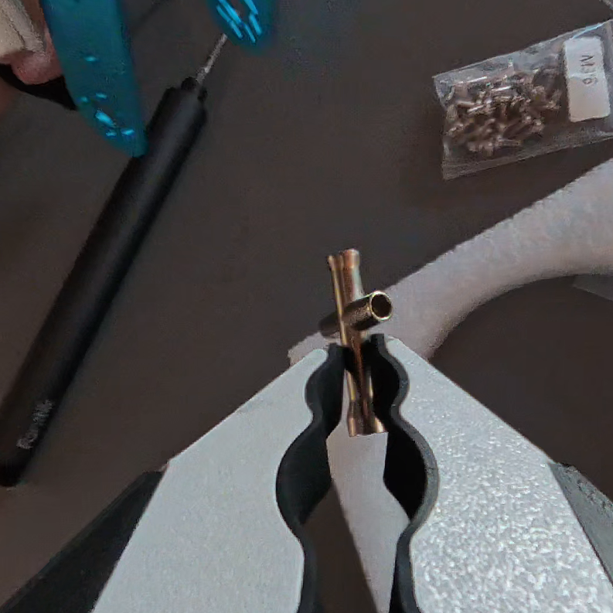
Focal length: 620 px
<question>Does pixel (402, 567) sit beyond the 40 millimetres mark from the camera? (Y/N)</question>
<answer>Y.</answer>
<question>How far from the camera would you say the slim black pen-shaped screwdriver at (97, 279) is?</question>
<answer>229 millimetres.</answer>
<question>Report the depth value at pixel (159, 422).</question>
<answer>208 millimetres.</answer>
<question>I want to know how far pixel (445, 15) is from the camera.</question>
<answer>216 millimetres.</answer>
